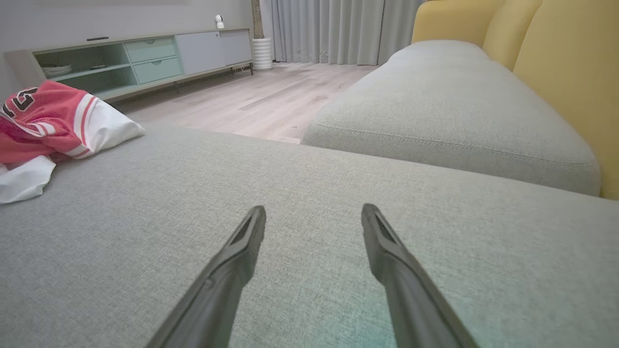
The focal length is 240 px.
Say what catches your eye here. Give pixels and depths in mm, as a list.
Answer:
- garment (49,121): 291 mm
- low cabinet (136,58): 1767 mm

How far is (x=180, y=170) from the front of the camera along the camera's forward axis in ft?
0.888

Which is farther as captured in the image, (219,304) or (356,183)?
(356,183)

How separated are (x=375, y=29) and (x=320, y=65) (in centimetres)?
84.0

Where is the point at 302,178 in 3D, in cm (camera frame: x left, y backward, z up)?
(0.7, -24.8, 1.6)

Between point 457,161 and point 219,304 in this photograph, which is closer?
point 219,304

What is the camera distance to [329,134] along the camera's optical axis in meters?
0.519

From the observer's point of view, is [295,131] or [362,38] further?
[362,38]

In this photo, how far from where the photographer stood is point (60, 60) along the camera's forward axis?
1429mm

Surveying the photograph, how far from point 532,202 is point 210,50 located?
2.805 m

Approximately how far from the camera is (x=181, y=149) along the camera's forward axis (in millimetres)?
332

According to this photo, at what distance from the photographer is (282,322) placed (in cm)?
12.7

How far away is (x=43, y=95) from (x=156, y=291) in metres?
0.399

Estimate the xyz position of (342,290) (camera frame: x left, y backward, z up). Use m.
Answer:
(-0.019, -0.140, -0.057)

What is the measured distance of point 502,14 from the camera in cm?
148.7

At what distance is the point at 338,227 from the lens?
183 millimetres

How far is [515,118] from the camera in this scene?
1.489 ft

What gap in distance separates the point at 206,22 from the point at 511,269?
336.0 cm
